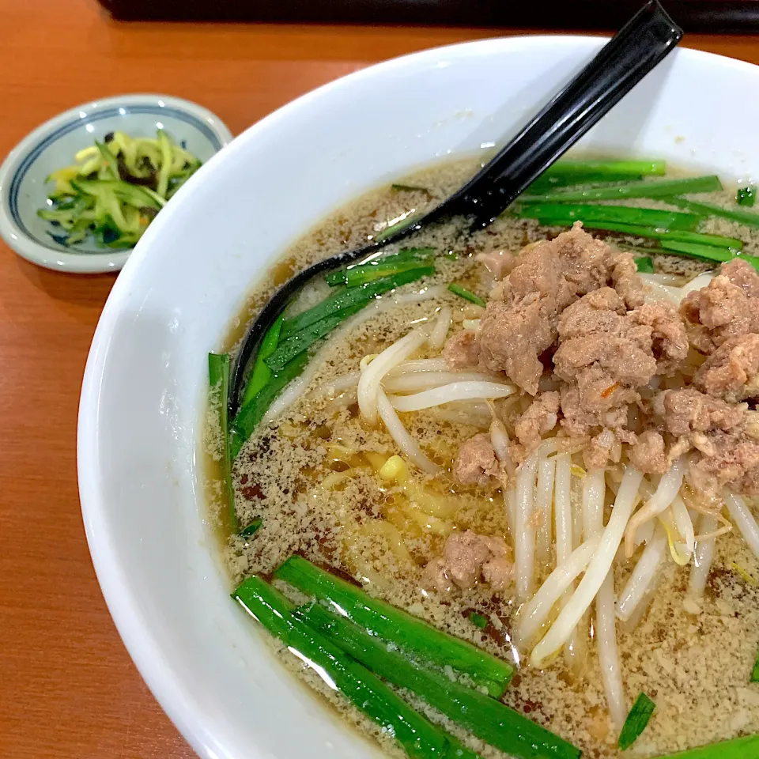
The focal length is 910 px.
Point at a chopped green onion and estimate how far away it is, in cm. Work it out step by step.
Position in the image: (398, 624)
Endpoints: (281, 565), (507, 681)
Size in pixels = √((507 − 281)² + (681 − 565)²) = 254 px
True size ≈ 5.4 cm
Distance = focal length × true size / size in pixels = 910 × 5.4 / 254 = 19.3 cm
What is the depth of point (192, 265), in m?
0.21
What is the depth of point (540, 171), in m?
0.25
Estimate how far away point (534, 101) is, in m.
0.25
